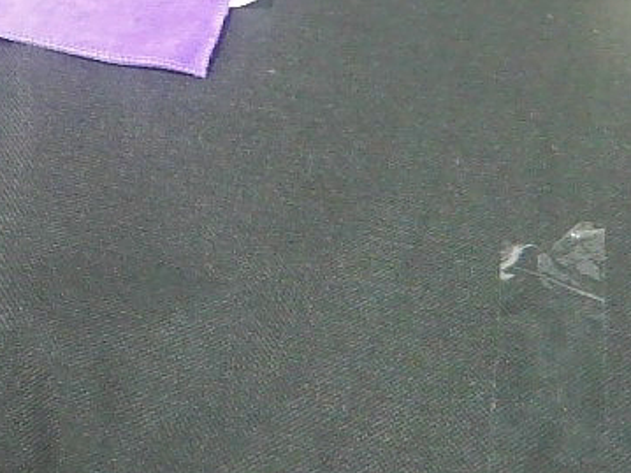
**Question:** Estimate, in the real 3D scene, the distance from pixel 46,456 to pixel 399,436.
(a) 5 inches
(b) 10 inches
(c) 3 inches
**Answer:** (a)

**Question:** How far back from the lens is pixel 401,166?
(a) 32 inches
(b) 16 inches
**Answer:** (b)

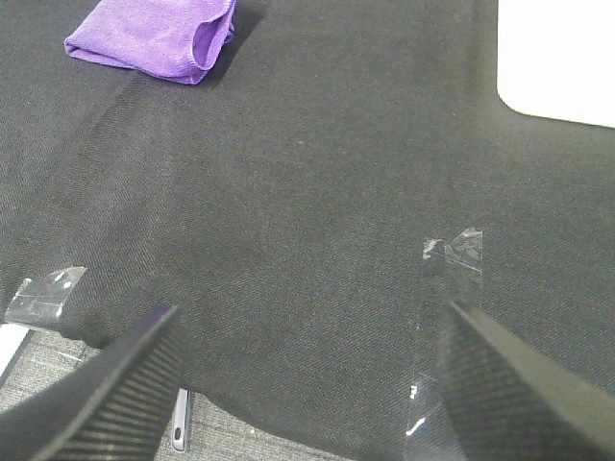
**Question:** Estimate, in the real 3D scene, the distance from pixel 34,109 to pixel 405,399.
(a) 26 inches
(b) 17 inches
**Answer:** (b)

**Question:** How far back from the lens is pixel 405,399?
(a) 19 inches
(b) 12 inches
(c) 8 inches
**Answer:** (b)

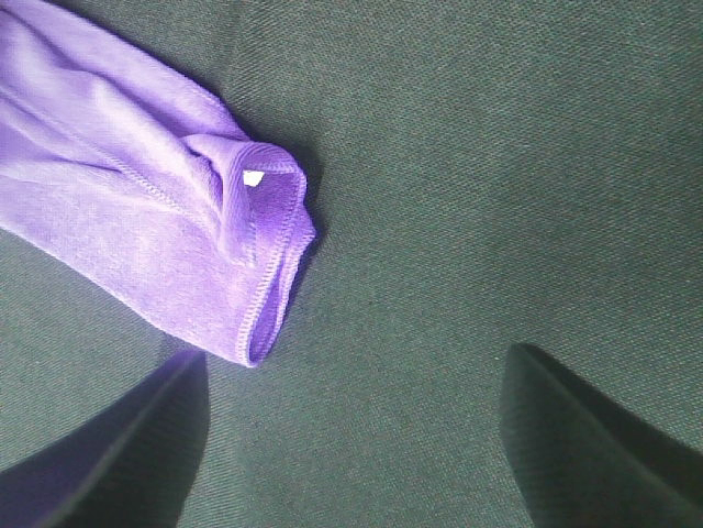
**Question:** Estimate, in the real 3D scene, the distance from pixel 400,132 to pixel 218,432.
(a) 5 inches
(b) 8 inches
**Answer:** (b)

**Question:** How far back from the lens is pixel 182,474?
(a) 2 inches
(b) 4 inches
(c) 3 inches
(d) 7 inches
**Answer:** (b)

